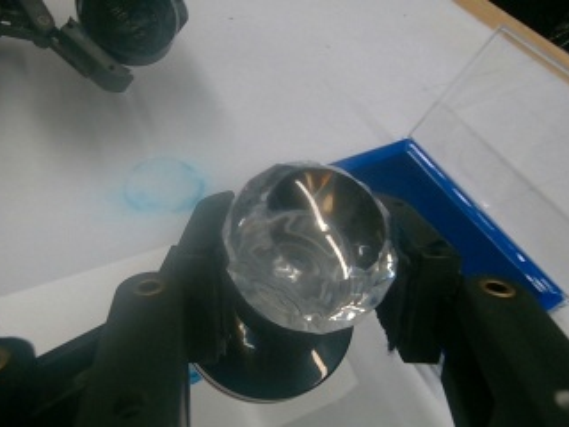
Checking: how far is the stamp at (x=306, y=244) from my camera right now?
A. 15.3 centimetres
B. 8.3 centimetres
B.
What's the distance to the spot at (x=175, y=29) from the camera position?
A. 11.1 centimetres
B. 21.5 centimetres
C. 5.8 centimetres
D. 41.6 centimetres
B.
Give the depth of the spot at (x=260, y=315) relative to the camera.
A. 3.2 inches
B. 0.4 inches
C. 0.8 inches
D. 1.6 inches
A.
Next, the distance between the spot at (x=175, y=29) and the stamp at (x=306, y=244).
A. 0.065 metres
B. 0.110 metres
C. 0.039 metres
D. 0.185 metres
D.
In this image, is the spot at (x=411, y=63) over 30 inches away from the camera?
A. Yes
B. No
B.
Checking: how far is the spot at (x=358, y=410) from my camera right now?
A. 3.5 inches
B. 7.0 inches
B.
